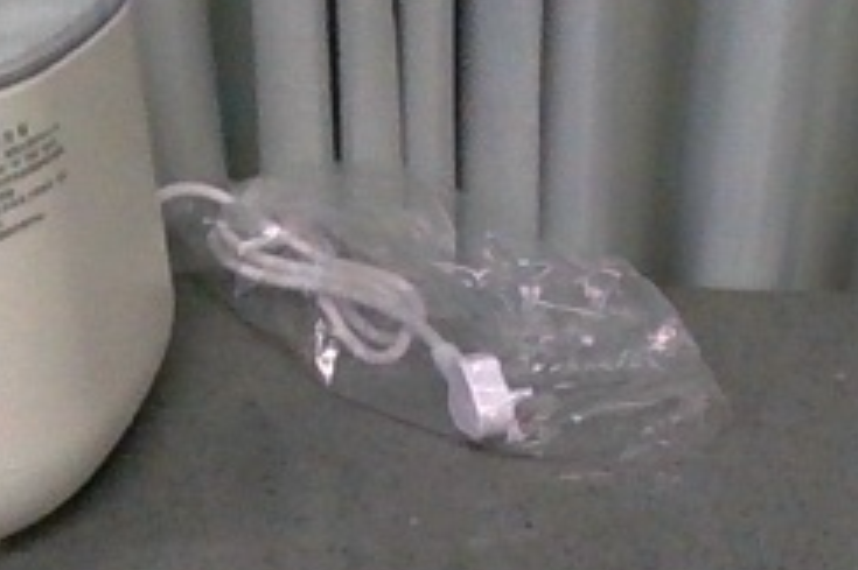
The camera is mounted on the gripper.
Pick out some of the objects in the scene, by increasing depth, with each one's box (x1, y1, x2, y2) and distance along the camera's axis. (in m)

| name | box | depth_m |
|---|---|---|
| clear plastic bag | [161, 171, 725, 465] | 0.555 |
| white cable | [158, 182, 529, 441] | 0.598 |

